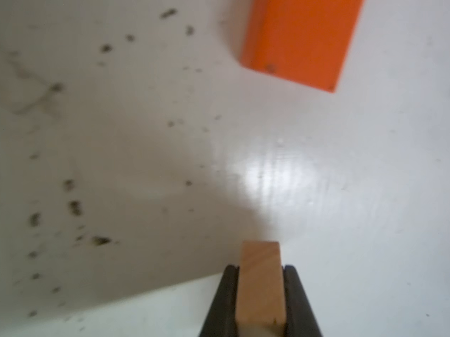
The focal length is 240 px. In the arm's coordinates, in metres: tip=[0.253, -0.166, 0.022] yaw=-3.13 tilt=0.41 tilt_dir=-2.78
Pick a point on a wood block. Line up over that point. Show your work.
Wood block: pixel (260, 298)
Going straight down, the gripper lands at: (251, 257)
Gap right in the picture ~ -0.008 m, ignoring height (the point only appears right of the landing spot because of the viewpoint)
Gap up in the picture ~ 0.017 m, ignoring height (the point only appears below the landing spot because of the viewpoint)
Picture right, in the arm's axes = (cos(yaw), sin(yaw)) = (cos(-3.13), sin(-3.13)) = (-1.000, -0.012)
Picture up, in the arm's axes = (-sin(yaw), cos(yaw)) = (0.012, -1.000)
Move = gap right * picture right + gap up * picture up = -0.008 * (-1.000, -0.012) + 0.017 * (0.012, -1.000) = (0.008, -0.017) m
Target = tip + move = (0.253, -0.166) + (0.008, -0.017) = (0.261, -0.183) m
Distance to move = sqrt(0.008**2 + (-0.017)**2) = 0.019 m
Lined up already (within 0.02 m)? 0.019 < 0.02, so yes
